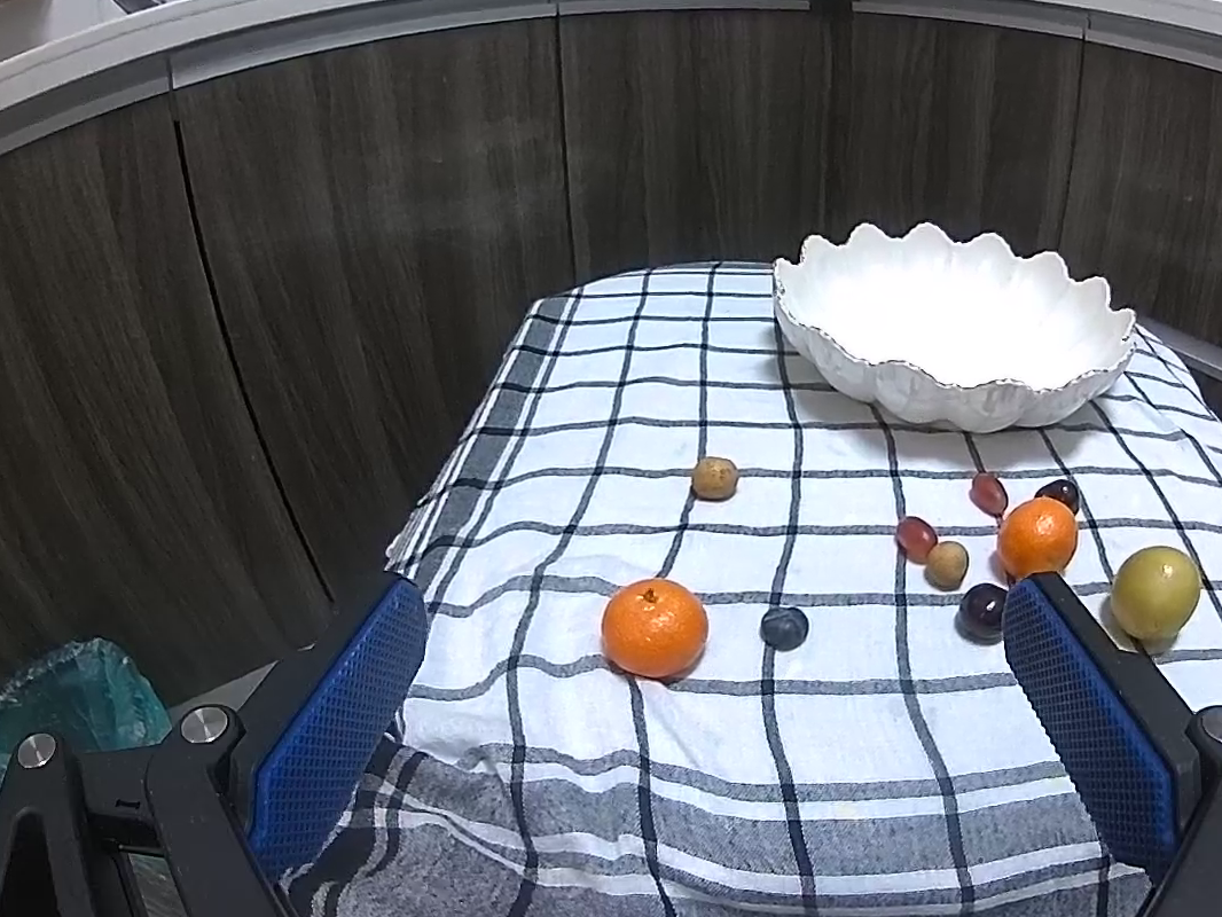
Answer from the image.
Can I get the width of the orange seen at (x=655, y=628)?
4.6 centimetres
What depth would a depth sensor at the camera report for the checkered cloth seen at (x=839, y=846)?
22.2 centimetres
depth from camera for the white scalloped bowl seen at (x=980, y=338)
57.9 centimetres
